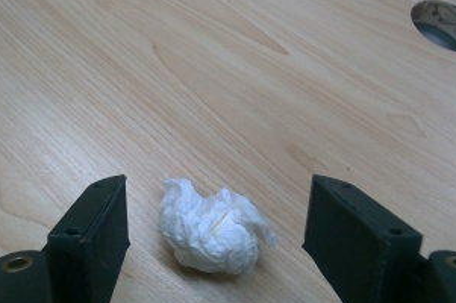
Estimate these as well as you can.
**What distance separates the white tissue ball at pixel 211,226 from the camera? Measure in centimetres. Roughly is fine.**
11

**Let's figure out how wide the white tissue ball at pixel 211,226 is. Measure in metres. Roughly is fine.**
0.04

